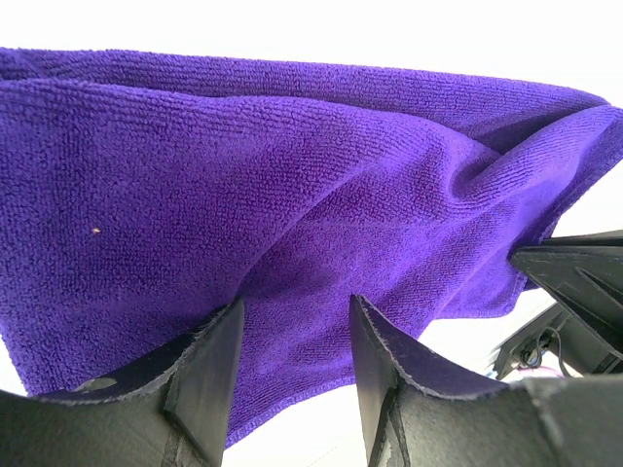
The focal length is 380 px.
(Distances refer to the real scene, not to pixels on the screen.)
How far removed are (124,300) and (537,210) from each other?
0.738 feet

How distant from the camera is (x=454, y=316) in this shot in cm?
24.1

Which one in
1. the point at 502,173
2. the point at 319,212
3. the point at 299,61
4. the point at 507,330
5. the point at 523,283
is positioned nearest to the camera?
the point at 299,61

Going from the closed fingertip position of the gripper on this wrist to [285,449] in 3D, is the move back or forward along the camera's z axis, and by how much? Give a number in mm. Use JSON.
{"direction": "forward", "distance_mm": 108}

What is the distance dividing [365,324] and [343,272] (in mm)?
49

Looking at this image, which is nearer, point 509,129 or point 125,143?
point 125,143

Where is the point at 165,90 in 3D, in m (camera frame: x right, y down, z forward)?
(-0.036, -0.035, 0.090)

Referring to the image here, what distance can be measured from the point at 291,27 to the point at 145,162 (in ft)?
0.189

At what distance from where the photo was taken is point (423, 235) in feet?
0.567

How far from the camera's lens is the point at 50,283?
0.094 m

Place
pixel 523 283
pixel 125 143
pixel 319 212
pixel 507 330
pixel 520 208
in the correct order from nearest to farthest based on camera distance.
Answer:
pixel 125 143 < pixel 319 212 < pixel 520 208 < pixel 523 283 < pixel 507 330

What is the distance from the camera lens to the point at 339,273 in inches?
6.15

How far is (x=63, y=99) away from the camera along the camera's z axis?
7.4cm

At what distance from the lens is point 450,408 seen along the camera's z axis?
0.044 metres

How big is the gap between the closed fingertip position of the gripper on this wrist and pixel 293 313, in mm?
10

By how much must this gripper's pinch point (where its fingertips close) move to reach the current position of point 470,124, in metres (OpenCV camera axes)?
(0.072, -0.072, 0.010)

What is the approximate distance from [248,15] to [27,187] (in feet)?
0.225

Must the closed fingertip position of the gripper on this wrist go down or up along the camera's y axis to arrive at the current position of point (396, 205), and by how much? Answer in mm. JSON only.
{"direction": "up", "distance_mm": 36}

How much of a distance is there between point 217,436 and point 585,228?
0.380 m

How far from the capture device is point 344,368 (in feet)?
0.624

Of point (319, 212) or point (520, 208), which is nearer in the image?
point (319, 212)

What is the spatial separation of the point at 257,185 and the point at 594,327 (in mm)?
218

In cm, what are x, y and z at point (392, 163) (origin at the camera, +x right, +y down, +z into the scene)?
(2.6, -2.5, 12.9)

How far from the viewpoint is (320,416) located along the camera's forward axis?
0.258 metres

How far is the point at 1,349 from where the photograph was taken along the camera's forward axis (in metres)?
0.111

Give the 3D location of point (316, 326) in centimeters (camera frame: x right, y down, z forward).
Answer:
(0.0, 4.0, 16.9)

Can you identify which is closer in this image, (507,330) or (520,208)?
(520,208)
